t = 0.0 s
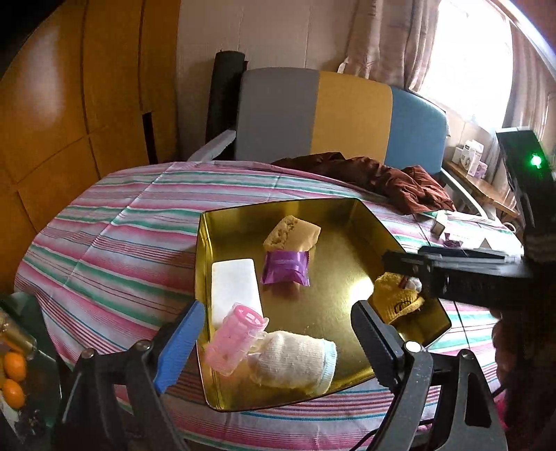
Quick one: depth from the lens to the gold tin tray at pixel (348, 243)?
13.9 inches.
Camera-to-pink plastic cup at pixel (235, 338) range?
6.3 inches.
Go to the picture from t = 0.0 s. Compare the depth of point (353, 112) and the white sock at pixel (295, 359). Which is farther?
Point (353, 112).
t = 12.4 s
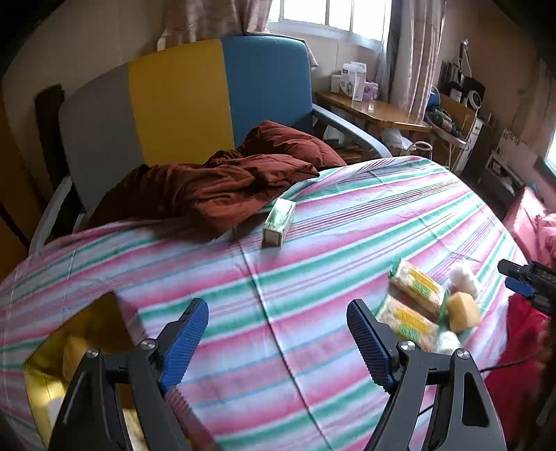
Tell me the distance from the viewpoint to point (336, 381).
7.7 inches.
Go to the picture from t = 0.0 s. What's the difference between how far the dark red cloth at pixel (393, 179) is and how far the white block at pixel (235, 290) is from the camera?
8.0 inches.
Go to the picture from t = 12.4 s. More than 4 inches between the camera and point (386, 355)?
No.
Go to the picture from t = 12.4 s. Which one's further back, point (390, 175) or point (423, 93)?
Point (423, 93).
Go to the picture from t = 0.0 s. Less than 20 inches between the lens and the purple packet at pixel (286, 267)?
Yes.
